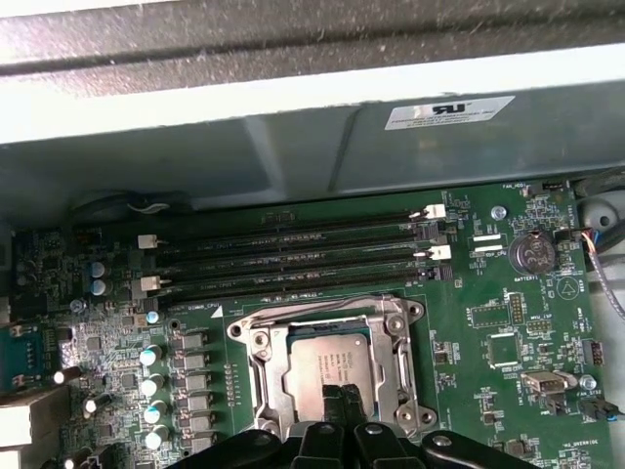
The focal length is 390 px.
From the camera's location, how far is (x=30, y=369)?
0.642 feet

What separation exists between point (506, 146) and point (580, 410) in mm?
155

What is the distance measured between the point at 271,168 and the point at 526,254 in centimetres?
14.4

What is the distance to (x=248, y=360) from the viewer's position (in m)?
0.20

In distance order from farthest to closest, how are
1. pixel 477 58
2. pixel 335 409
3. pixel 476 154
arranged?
1. pixel 476 154
2. pixel 335 409
3. pixel 477 58

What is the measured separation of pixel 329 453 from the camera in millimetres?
94

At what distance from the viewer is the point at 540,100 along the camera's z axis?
98 mm

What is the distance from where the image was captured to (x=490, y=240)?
20.8 cm

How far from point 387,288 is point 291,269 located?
0.169ft

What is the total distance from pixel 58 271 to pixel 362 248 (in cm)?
16.2

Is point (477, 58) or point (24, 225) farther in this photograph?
point (24, 225)

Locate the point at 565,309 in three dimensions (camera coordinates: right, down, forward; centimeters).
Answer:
(13.6, 3.8, 20.6)

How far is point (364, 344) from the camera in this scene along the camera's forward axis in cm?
19.5

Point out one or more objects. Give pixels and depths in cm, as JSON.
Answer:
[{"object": "green motherboard", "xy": [508, 333], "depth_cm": 20.4}, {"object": "cpu cover", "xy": [332, 337], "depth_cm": 19.4}]

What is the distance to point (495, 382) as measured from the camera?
20.3 cm

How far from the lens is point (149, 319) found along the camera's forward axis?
0.20 meters

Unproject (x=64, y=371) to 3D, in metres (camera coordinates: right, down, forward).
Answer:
(-0.124, 0.066, 0.190)

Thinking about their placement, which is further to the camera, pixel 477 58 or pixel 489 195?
pixel 489 195
